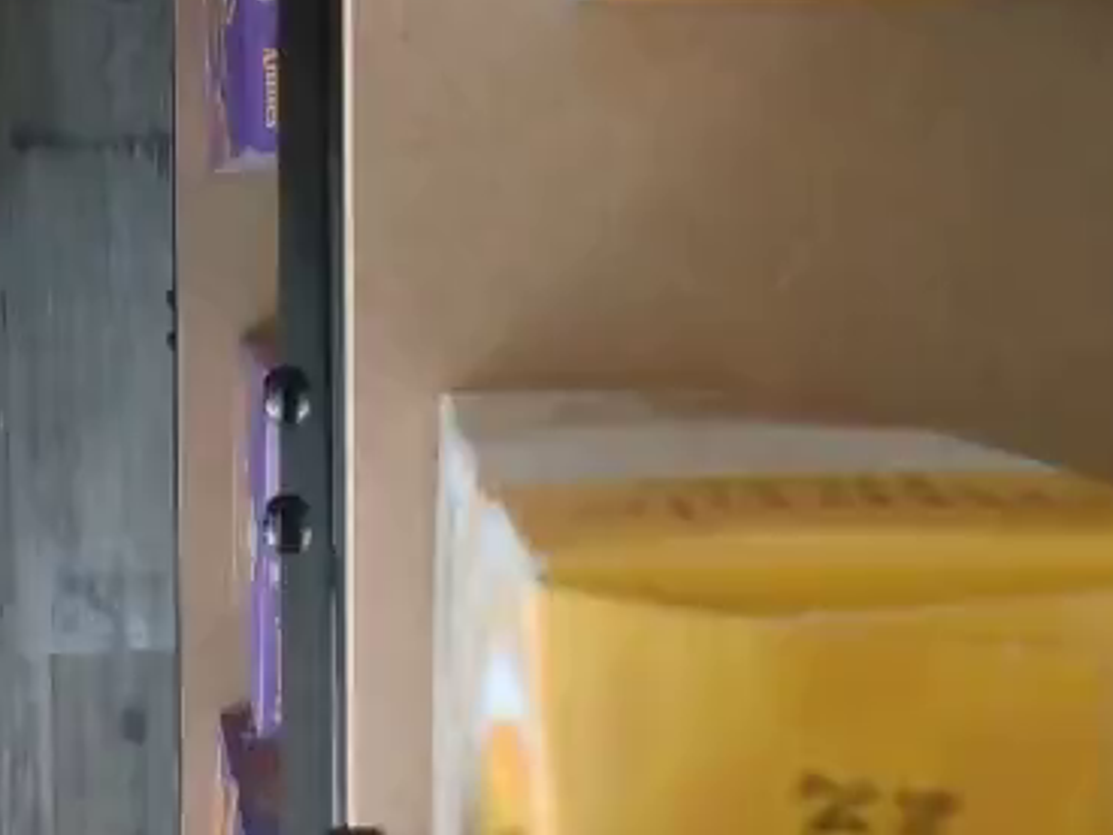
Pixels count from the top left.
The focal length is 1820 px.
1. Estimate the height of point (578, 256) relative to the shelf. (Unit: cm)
0.0cm
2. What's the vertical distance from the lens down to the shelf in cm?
23.8cm
